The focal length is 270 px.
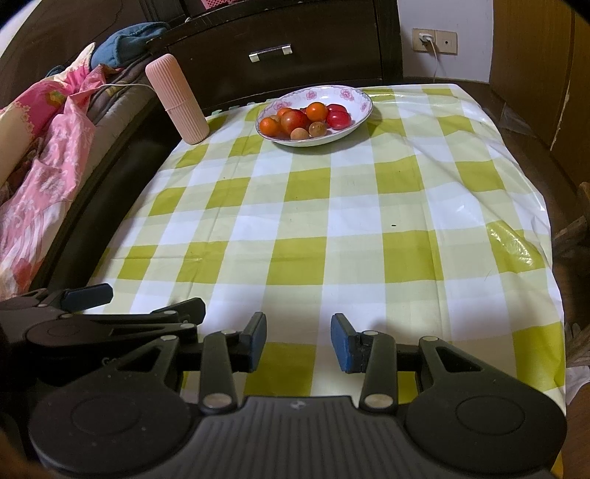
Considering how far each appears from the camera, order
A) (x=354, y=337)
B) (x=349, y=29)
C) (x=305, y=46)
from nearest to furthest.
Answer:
(x=354, y=337) → (x=349, y=29) → (x=305, y=46)

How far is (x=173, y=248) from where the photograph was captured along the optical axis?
33.1 cm

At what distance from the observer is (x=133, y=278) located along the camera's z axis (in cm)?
31.8

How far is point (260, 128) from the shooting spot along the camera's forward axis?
36.7 cm

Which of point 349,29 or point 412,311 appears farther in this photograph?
point 349,29

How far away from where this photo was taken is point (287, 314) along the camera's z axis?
24.9cm

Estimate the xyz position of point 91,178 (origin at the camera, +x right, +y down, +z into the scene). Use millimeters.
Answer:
(-361, -137, 363)

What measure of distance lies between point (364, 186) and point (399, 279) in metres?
0.128

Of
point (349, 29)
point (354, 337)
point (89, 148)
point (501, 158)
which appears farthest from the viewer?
point (349, 29)

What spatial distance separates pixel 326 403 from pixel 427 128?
40.4 centimetres

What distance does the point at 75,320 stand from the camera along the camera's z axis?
108 mm

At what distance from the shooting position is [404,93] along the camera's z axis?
15.19 inches

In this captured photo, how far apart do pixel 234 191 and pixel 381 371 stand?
338 mm

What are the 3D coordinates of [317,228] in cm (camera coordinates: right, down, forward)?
(2.0, -3.2, 29.7)

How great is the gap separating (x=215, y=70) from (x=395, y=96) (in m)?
0.404

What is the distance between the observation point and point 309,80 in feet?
1.720

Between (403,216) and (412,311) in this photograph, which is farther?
(403,216)

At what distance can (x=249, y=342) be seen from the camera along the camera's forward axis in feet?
0.337

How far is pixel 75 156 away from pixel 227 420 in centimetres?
44.8

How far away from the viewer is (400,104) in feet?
1.257

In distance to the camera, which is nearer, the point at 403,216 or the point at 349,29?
the point at 403,216

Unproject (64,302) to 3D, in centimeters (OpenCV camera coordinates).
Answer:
(-18.9, 3.6, 15.9)

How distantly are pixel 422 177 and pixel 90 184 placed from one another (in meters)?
0.511
